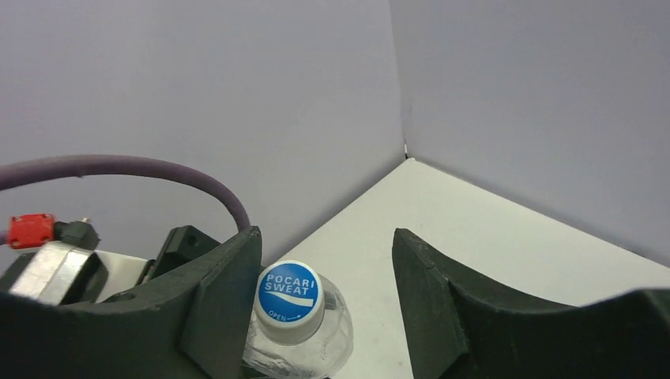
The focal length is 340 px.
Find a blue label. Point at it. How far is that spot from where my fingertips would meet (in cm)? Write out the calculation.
Where the fingertips would meet: at (325, 231), depth ≈ 14.9 cm
Blue label: at (287, 288), depth ≈ 14.2 cm
Forward = object depth - fingertip depth = 14.2 - 14.9 = -0.7 cm
Right of the fingertips ≈ -1.6 cm
Down from the fingertips ≈ 2.3 cm
Distance = √(forward² + right² + down²) = √((-0.7)² + (-1.6)² + 2.3²) = 2.9 cm
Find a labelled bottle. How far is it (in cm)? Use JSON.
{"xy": [299, 347], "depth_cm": 15.4}
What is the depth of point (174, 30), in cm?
49.3
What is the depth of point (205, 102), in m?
0.565
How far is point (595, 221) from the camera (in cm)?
67.8
